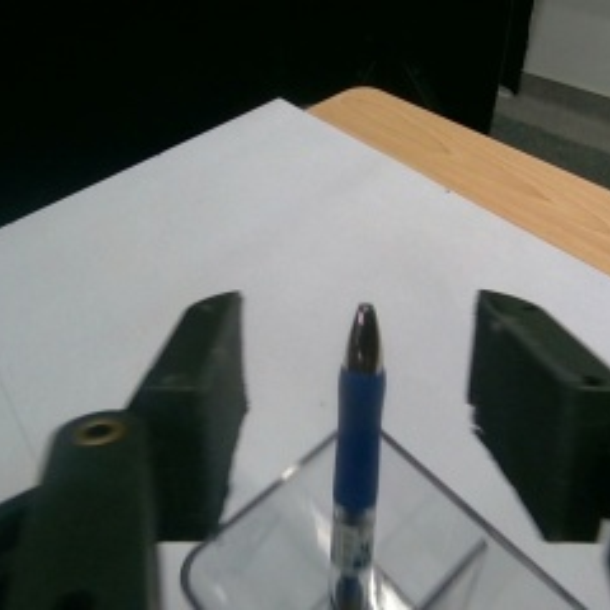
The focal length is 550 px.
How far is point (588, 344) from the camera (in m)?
0.28
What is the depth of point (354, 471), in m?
0.14
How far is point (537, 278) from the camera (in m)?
0.31
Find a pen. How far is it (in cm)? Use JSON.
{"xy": [359, 372], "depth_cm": 13.4}
